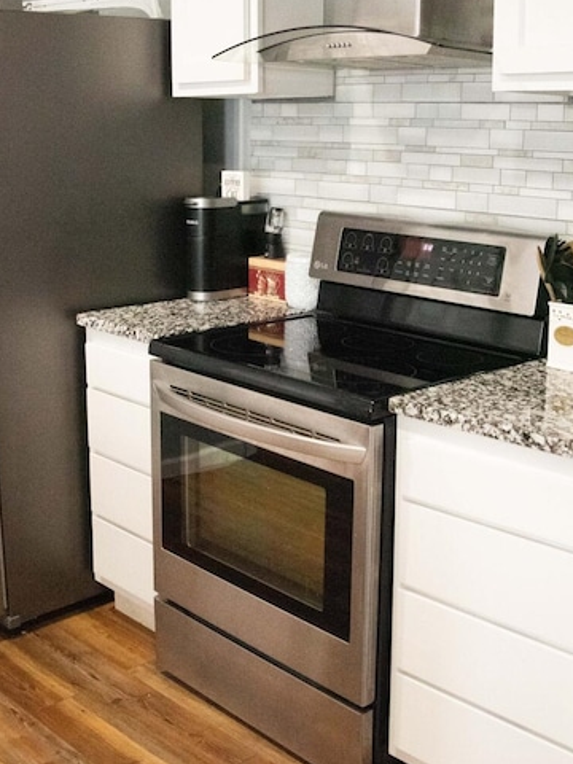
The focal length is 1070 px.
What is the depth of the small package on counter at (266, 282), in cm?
319.5
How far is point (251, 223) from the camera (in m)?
3.25
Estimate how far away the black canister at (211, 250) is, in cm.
315.6
